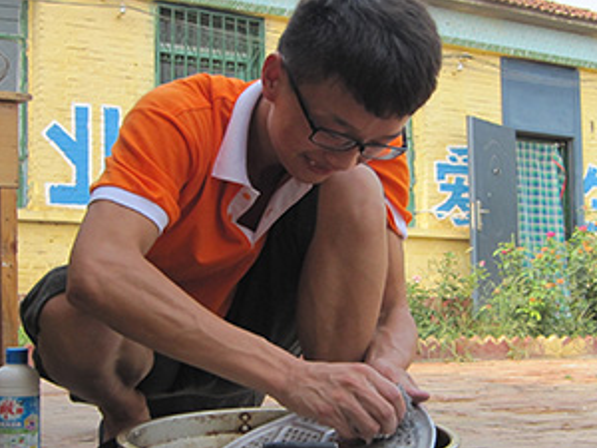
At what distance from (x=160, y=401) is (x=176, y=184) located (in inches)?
31.0

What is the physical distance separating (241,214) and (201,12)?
30.6ft

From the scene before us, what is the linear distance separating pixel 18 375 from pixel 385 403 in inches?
33.4

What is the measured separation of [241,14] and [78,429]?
8.16 metres

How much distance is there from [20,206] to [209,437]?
809 centimetres

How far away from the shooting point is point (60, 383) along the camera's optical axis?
2243mm

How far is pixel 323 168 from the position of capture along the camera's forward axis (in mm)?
1840

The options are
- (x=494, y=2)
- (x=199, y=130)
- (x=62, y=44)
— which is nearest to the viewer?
(x=199, y=130)

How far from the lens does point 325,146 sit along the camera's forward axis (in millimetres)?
1784

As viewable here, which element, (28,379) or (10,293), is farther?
(10,293)

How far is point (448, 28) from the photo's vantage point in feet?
42.0

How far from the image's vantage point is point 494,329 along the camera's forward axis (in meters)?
9.71

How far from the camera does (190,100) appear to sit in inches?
79.3

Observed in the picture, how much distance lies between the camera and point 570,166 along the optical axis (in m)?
13.5

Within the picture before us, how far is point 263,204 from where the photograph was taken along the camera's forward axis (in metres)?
2.12

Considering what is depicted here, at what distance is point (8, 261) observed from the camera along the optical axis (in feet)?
10.4

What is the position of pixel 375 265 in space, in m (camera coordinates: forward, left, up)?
(2.14, -0.17, -0.09)

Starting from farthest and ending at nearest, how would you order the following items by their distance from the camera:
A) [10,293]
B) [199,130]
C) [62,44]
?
[62,44], [10,293], [199,130]

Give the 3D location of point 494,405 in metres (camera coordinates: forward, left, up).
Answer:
(4.79, -0.99, -0.91)

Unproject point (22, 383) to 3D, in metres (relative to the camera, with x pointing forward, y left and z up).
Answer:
(2.01, 0.58, -0.33)

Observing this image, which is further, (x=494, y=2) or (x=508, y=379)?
(x=494, y=2)

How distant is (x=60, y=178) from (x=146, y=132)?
827 centimetres

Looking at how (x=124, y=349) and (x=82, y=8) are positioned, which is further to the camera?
(x=82, y=8)
